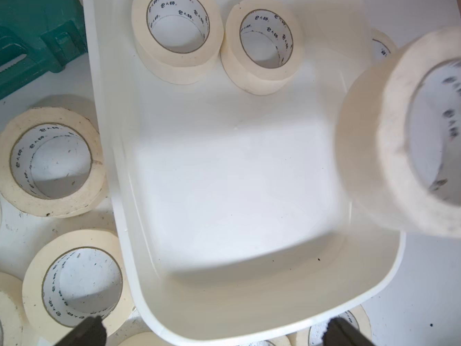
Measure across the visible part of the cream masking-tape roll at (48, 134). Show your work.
Physical size: about 11.4 cm
Edge pixels: (40, 107), (54, 216)
Size in the image = sqrt((54 - 40)^2 + (216 - 107)^2) = 110 px
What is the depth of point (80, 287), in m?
0.280
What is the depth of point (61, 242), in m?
0.248
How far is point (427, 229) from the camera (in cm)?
13.5
